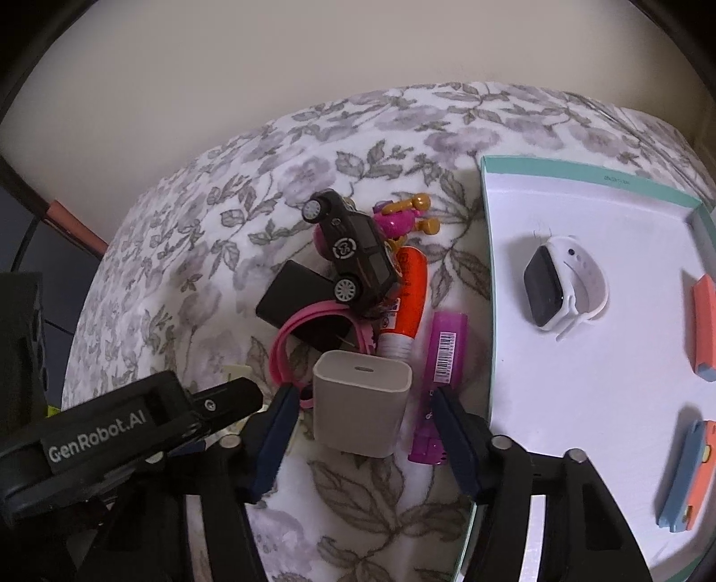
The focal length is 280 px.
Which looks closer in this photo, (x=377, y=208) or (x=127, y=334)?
(x=377, y=208)

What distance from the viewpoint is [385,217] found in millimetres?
157

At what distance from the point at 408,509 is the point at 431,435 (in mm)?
46

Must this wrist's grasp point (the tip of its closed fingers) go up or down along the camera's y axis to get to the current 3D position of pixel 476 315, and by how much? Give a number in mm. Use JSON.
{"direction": "up", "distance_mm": 36}

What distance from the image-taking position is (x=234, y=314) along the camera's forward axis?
21.0 cm

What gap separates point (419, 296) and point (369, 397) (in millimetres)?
63

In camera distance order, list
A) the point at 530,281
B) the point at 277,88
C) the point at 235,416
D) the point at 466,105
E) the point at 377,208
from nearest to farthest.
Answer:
the point at 235,416 < the point at 530,281 < the point at 377,208 < the point at 466,105 < the point at 277,88

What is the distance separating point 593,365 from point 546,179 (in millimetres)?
131

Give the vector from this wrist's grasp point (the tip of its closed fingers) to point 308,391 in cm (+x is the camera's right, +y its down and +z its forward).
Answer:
(-3.4, 0.9, 2.7)

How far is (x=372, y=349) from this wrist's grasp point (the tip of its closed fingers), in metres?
0.022

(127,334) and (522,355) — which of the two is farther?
(127,334)

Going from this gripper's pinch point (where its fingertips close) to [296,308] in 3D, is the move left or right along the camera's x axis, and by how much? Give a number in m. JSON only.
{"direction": "left", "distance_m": 0.039}

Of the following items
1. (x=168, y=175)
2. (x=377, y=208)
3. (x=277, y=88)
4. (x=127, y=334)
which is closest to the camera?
(x=377, y=208)

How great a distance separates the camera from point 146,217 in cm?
43.1

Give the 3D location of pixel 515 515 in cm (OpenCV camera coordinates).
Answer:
(3.4, 4.5, 4.2)

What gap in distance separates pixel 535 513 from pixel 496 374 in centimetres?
8.3

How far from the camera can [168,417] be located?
2.46 inches

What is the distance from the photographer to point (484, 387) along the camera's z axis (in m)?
0.132

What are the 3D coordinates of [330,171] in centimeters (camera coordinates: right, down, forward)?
(-3.1, -14.0, 24.1)

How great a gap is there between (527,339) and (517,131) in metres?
0.208

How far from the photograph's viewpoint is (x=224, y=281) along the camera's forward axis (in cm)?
23.1

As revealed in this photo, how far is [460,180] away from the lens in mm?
188

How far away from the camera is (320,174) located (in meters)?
0.245

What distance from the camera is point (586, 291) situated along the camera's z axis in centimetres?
12.3

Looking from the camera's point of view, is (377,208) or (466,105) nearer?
(377,208)

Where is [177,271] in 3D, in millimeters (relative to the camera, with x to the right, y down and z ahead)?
(-225, -53, 276)

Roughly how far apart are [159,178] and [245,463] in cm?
81.8
